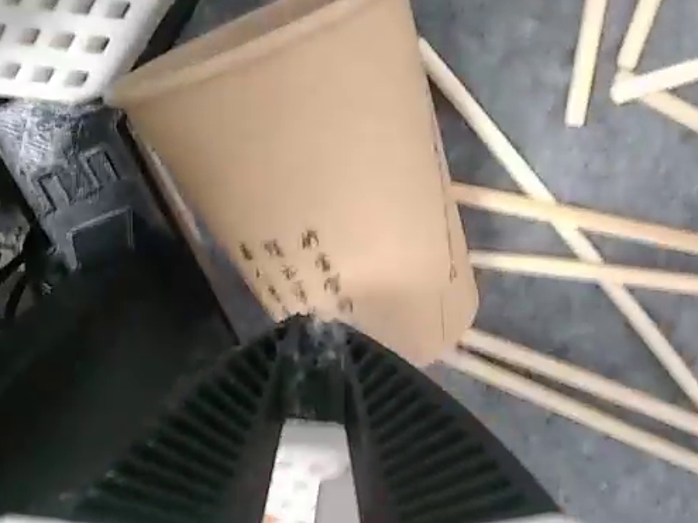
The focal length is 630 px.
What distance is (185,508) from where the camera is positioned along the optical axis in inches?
3.38

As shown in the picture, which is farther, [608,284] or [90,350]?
[608,284]

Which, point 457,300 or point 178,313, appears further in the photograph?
point 178,313

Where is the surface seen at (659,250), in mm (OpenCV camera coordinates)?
(97, -4, 197)

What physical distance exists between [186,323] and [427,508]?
0.134 meters

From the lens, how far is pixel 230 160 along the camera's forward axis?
0.430 feet

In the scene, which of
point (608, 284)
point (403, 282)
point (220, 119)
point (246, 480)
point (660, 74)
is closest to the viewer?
point (246, 480)

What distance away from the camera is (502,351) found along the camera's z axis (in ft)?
0.690

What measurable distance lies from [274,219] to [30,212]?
0.110m

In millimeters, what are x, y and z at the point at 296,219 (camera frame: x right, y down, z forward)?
(-11, -9, 139)

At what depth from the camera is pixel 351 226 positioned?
14.2 cm

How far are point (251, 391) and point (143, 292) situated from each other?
0.095m

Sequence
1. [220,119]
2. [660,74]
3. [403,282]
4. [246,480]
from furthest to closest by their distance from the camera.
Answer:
[660,74] → [403,282] → [220,119] → [246,480]

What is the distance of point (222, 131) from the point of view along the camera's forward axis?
0.126 m

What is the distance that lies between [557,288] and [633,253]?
2.6cm

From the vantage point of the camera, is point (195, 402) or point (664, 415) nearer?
point (195, 402)

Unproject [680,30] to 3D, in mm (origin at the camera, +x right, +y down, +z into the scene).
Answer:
(93, -65, 174)

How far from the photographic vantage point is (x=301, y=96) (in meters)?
0.123

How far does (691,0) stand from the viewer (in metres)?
0.171

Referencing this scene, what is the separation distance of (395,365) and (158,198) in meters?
0.115

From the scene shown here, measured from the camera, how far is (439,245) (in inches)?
6.18

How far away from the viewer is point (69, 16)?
171 millimetres

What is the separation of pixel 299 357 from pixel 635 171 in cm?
12.6
